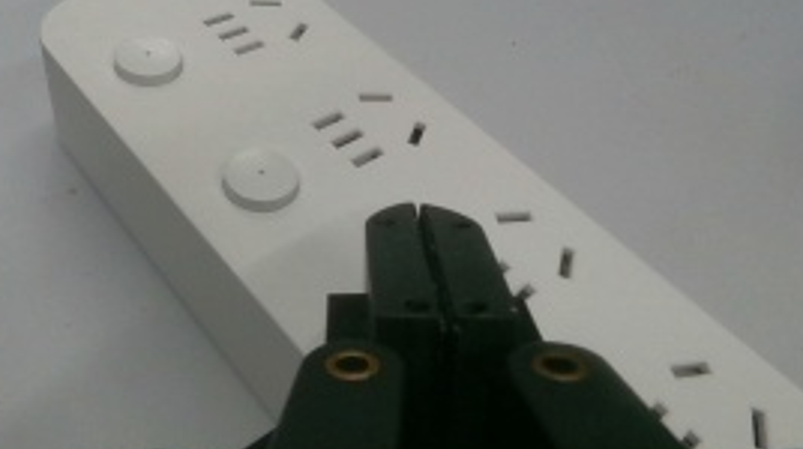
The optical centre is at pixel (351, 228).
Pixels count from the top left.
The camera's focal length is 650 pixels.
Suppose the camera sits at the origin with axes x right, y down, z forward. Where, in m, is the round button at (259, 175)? (-0.017, -0.010, 0.123)
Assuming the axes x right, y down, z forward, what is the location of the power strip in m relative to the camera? (-0.021, -0.020, 0.132)
